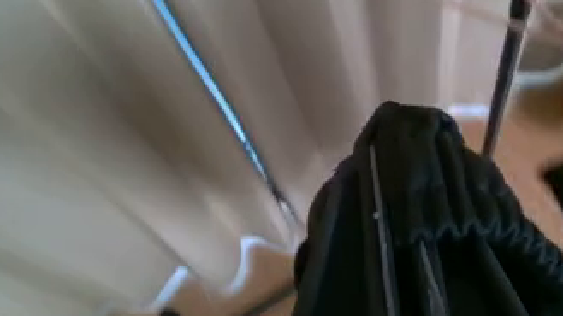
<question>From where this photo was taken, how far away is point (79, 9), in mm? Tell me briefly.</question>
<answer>Relative to the camera, point (79, 9) sits at a depth of 672 mm.</answer>
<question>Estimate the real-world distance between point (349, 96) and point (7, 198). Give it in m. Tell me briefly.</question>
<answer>Point (349, 96) and point (7, 198) are 0.559 m apart.</answer>
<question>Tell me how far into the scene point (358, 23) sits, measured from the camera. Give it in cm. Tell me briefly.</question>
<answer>In this image, the depth of point (358, 23) is roughly 91.8 cm.</answer>
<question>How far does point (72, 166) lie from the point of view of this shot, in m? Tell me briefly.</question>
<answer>Looking through the camera, point (72, 166) is about 0.821 m away.</answer>
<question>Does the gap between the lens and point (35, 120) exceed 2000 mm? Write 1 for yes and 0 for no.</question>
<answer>0</answer>
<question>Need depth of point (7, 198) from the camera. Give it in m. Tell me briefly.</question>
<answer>The camera is separated from point (7, 198) by 0.840 m.</answer>
